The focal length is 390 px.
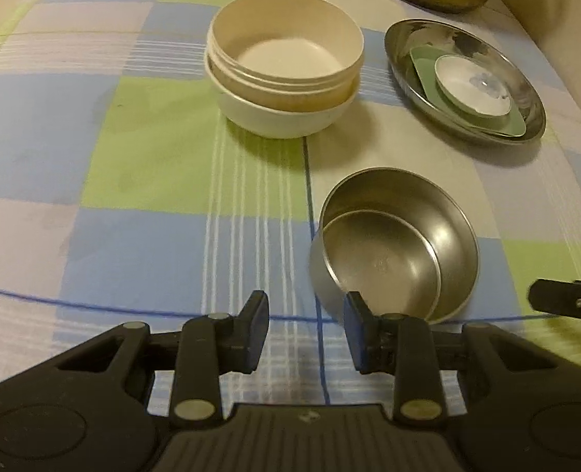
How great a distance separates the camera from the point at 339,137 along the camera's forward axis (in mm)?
333

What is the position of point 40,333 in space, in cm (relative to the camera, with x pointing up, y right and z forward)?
(-6.6, -16.3, 20.8)

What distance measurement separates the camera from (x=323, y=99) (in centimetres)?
25.2

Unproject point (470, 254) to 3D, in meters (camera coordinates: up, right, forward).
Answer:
(-0.014, 0.123, 0.246)

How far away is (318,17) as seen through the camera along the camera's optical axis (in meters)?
0.29

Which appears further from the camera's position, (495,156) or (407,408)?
(495,156)

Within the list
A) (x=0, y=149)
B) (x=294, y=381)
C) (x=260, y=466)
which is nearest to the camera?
(x=260, y=466)

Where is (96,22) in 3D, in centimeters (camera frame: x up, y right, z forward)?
(24.0, -22.9, 35.5)

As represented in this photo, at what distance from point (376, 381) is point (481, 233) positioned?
0.541ft

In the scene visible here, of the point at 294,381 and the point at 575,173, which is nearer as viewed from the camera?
the point at 294,381

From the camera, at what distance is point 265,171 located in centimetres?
30.2

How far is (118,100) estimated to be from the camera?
1.008 feet

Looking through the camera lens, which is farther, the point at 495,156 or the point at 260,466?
the point at 495,156

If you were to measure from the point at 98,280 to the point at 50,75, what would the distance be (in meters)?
0.23

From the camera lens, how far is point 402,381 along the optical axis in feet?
0.23

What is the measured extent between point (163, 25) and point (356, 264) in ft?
1.09

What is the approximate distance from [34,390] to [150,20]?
0.43 m

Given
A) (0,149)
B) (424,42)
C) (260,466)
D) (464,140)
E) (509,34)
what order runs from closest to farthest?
(260,466)
(0,149)
(464,140)
(424,42)
(509,34)

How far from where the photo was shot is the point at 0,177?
0.25 metres

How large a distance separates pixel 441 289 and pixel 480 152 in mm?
180

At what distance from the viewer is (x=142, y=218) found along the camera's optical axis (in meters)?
0.26

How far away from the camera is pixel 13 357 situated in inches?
7.72

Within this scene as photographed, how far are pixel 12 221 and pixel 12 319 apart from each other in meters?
0.08
